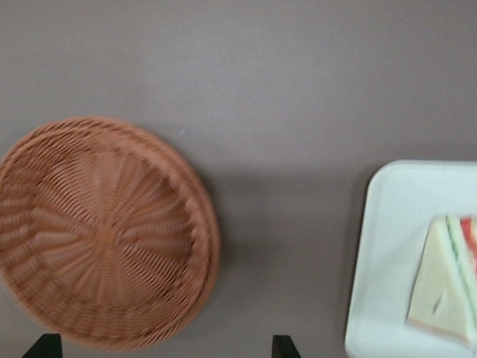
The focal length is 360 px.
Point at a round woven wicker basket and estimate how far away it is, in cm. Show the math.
Pixel: (103, 227)
Edge pixels: (15, 145), (189, 319)
Size in pixels = sqrt((189 - 15)^2 + (319 - 145)^2) = 246 px
Real size: about 28.7 cm
Distance = focal length * real size / size in pixels = 360 * 28.7 / 246 = 42.0 cm
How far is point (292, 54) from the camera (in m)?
0.393
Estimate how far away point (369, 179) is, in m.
0.418
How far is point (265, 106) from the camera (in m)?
0.411
